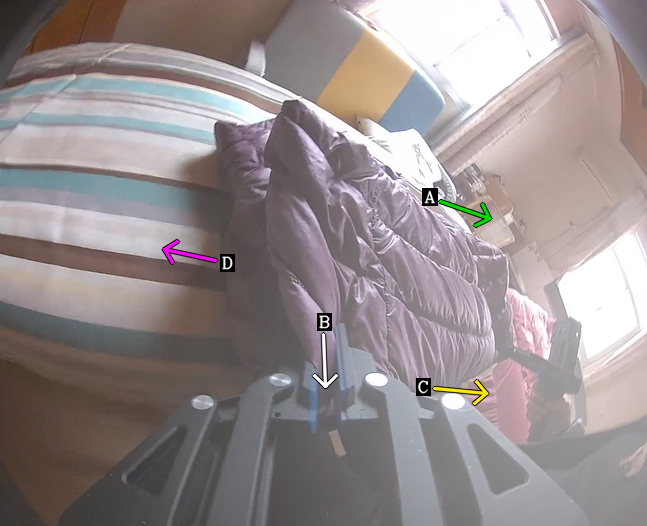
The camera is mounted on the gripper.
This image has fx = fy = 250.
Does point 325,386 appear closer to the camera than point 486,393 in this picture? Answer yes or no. Yes
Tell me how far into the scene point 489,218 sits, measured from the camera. 151.4 cm
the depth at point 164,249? 13.9 cm
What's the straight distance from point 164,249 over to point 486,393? 120.3 cm
